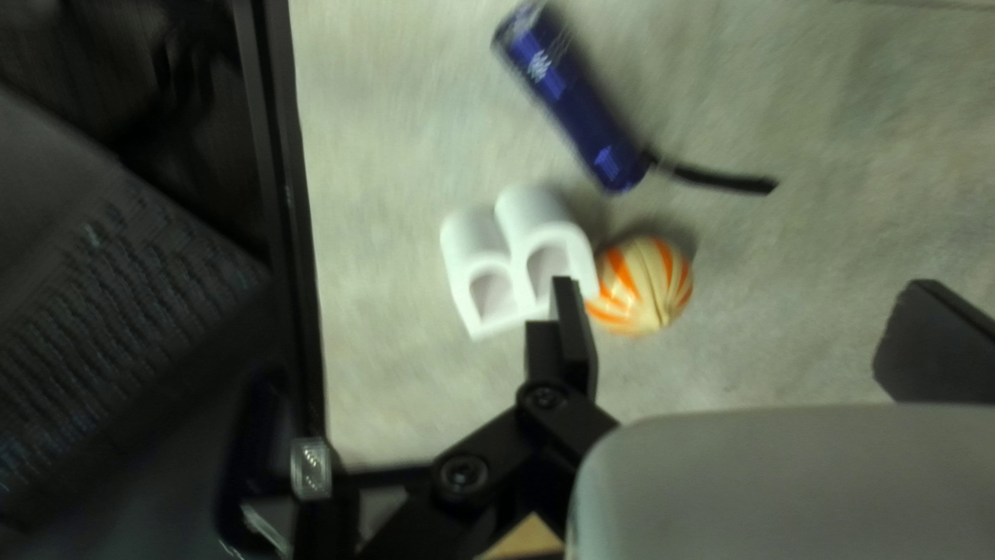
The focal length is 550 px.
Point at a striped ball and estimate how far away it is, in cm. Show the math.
Position in the image: (642, 285)
Edges: (631, 336), (651, 235)
Apparent size = sqrt((651 - 631)**2 + (336 - 235)**2) = 103 px
Real size ~ 5.0 cm
Distance from the camera = focal length * real size / apparent size = 550 * 5.0 / 103 = 26.7 cm
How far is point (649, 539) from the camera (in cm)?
6.6
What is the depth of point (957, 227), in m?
0.339
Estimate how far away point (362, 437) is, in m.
0.346
